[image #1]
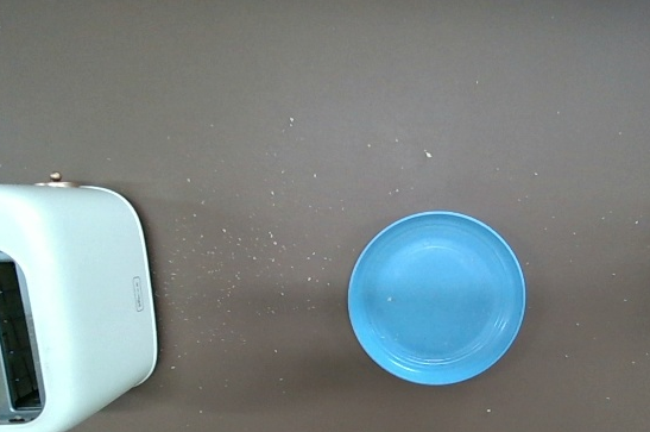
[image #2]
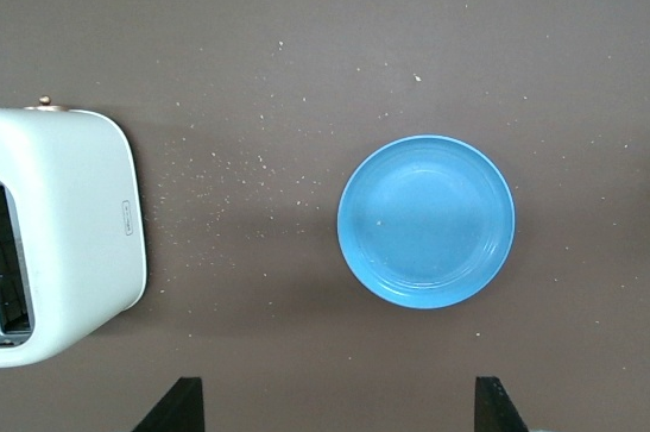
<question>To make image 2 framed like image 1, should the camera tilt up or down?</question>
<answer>Up.</answer>
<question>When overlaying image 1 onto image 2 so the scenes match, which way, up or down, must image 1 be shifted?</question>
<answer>Up.</answer>
